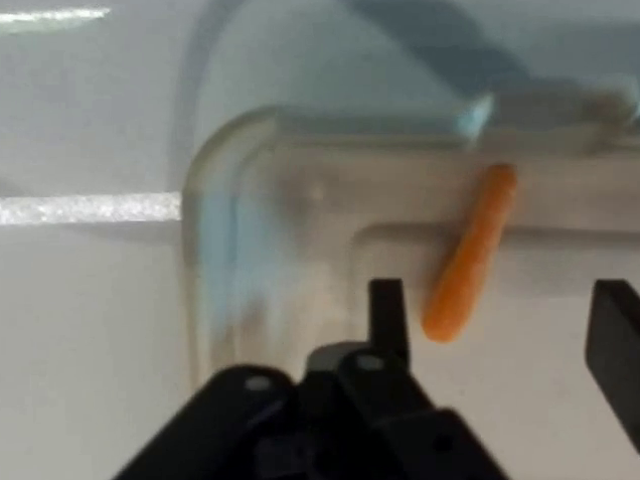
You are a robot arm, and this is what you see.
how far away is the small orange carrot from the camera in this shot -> 17.5 cm.
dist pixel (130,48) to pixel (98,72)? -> 1.0 cm.
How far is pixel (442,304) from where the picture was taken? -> 17.9 cm.
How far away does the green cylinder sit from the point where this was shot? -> Not visible.
